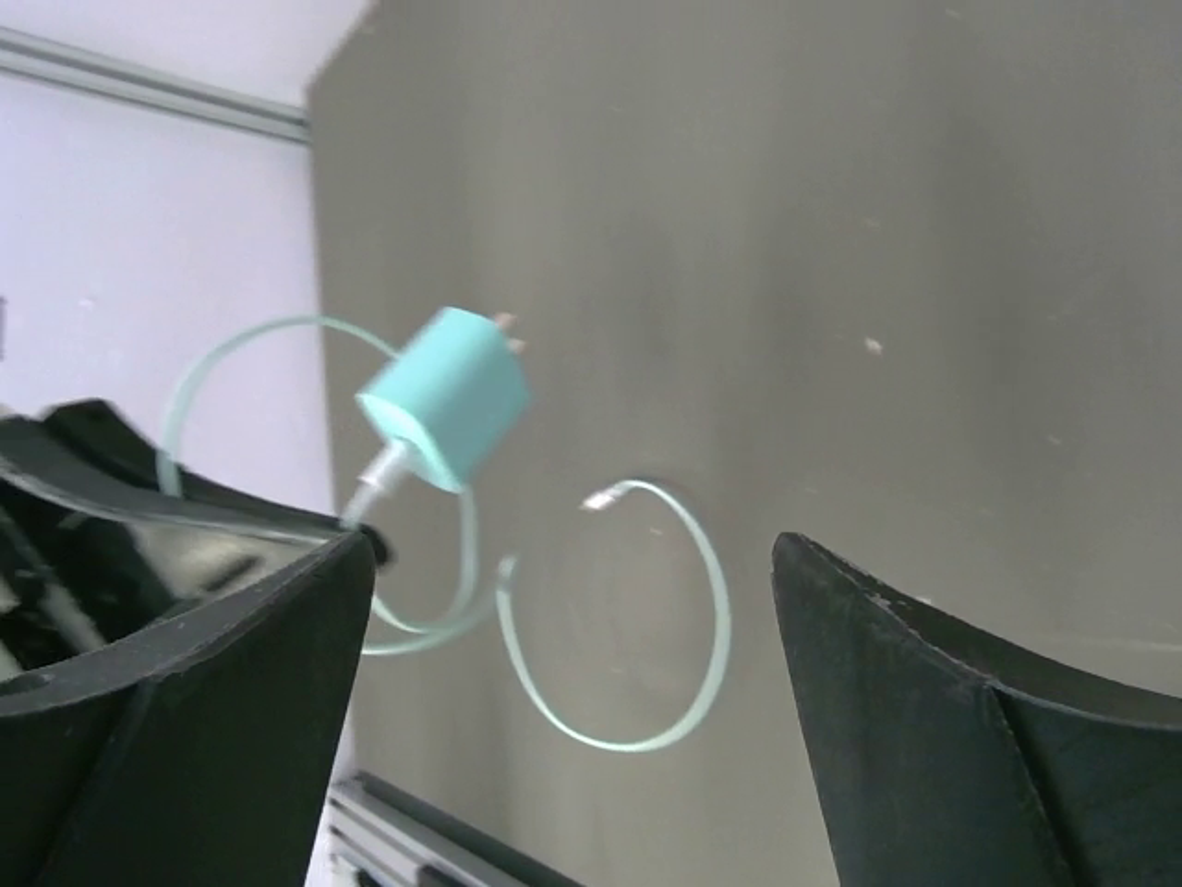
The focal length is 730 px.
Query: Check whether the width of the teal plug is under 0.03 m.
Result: No
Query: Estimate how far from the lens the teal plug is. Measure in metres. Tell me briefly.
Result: The depth is 0.214 m.
